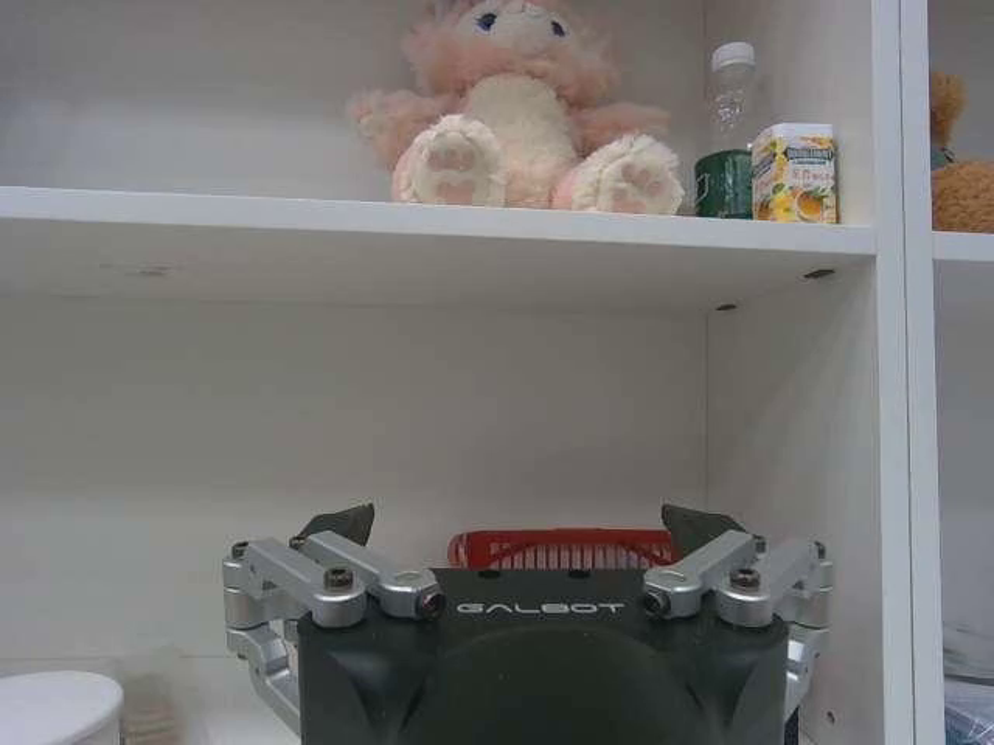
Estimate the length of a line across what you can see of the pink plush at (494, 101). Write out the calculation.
Actual span ≈ 23.3 cm
Edge pixels: (361, 95), (657, 109)
Span in pixels = √((657 - 361)² + (109 - 95)²) = 296 px
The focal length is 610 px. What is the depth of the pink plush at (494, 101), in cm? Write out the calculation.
Depth = focal length · actual span / span in pixels = 610 · 23.3 / 296 = 48.0 cm
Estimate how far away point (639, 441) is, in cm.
59.1
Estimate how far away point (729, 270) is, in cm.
42.1
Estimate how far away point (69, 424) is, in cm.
54.6
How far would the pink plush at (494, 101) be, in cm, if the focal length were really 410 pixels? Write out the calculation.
Depth = focal length · actual span / span in pixels = 410 · 23.3 / 296 = 32.3 cm
